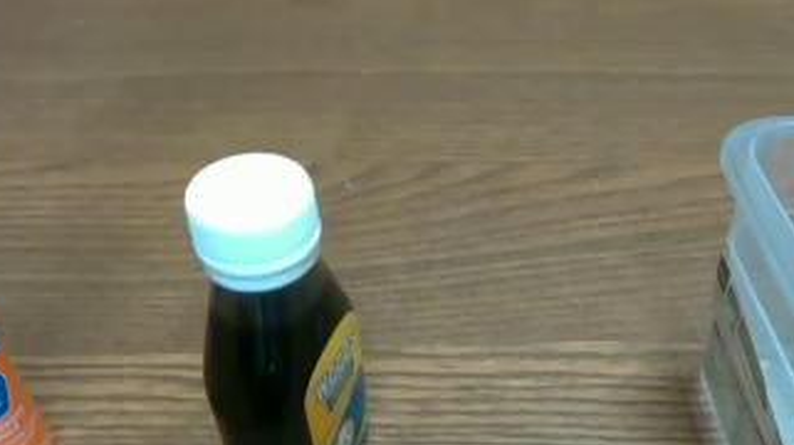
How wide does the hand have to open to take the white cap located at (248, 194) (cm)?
2.8 centimeters

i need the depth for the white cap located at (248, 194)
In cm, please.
18.5 centimeters

